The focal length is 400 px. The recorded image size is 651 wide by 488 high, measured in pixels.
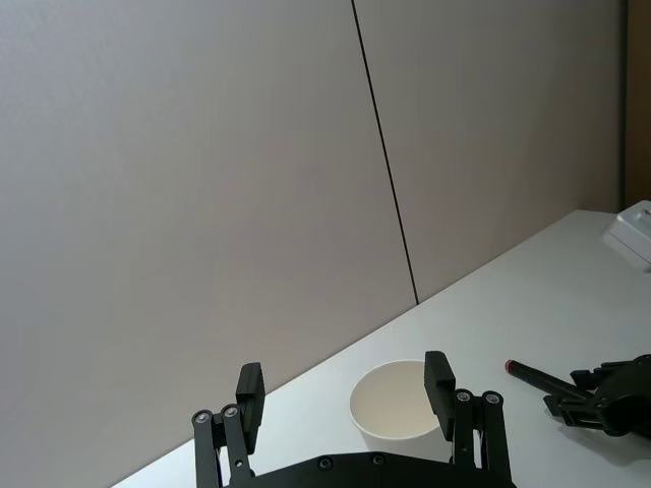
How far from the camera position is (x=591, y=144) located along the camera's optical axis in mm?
795

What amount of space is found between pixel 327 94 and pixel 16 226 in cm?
35.2

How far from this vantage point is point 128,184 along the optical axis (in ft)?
1.31

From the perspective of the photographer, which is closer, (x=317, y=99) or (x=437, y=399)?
(x=437, y=399)

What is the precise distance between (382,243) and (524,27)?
42.2cm

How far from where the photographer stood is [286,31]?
452 mm

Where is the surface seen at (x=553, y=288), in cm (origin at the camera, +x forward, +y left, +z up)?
(59.3, -33.8, -7.5)

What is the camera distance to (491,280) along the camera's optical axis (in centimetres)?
64.6

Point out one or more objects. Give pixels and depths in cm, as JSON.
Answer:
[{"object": "cup", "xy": [396, 406], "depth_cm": 33.9}]

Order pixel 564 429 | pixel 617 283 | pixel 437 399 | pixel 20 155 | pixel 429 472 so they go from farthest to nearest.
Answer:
1. pixel 617 283
2. pixel 564 429
3. pixel 20 155
4. pixel 437 399
5. pixel 429 472

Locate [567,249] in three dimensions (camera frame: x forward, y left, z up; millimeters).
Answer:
(690, -416, -20)

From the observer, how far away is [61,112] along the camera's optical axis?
1.188 feet

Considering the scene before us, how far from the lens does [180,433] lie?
1.560 ft

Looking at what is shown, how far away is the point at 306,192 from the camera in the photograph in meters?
0.50

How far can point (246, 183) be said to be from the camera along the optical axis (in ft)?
1.51

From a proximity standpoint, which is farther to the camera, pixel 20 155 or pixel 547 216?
pixel 547 216

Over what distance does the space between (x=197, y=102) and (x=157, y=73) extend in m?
0.05

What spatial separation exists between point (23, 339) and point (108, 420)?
0.412ft
